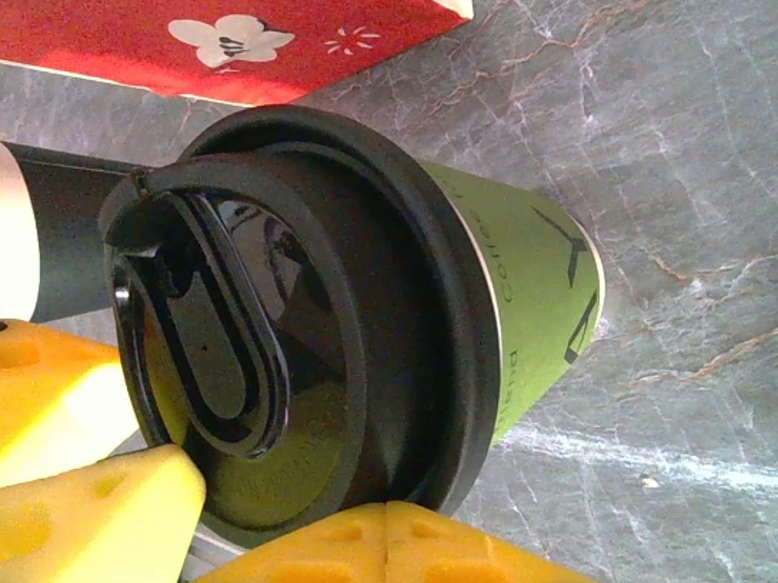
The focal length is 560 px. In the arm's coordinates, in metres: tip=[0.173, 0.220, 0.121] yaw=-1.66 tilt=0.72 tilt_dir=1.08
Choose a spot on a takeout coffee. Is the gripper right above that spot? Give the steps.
Takeout coffee: pixel (527, 287)
Where the gripper would land: (613, 374)
Gap right in the image ≈ 0.008 m (measured in the arm's xy plane; from this camera angle, the point appears left of the landing spot)
Gap up in the image ≈ 0.038 m
Image right, in the arm's axes = (cos(yaw), sin(yaw)) = (cos(-1.66), sin(-1.66)) = (-0.089, -0.996)
Image up, in the arm's axes = (-sin(yaw), cos(yaw)) = (0.996, -0.089)
Move = gap right × image right + gap up × image up = 0.008 × (-0.089, -0.996) + 0.038 × (0.996, -0.089) = (0.037, -0.011) m
Target = tip + move = (0.173, 0.220) + (0.037, -0.011) = (0.210, 0.209) m
Length of the move = √(0.037² + (-0.011)²) = 0.039 m
Lined up (within 0.02 m)? 0.039 ≥ 0.02, so no
